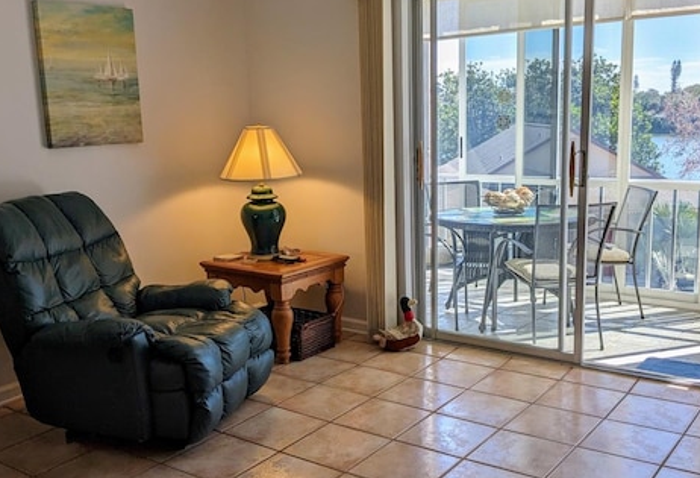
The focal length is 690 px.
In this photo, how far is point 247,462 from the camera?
2873 millimetres

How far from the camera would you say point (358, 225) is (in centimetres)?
434

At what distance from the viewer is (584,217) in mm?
3646

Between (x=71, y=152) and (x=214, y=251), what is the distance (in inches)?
47.1

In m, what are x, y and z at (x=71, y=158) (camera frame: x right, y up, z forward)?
(-1.49, 0.43, 3.75)

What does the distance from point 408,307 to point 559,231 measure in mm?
1001

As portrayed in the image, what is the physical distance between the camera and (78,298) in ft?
10.8

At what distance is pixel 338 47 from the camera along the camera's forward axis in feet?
13.8

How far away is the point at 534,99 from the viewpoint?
147 inches

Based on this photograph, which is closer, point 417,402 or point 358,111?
point 417,402

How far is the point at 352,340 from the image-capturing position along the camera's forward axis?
14.3 feet

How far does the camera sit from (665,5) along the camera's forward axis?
4671 mm

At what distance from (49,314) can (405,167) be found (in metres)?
2.11

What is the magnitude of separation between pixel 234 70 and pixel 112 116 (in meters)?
0.98

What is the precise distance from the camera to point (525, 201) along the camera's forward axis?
3871 millimetres

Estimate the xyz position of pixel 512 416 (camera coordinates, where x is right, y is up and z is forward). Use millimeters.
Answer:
(753, -816, 3190)

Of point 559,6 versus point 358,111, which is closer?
point 559,6

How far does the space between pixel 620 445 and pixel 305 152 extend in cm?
258

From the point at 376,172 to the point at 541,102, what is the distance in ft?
3.46

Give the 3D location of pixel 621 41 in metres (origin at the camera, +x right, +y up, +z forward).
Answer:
(1.97, 1.43, 4.85)
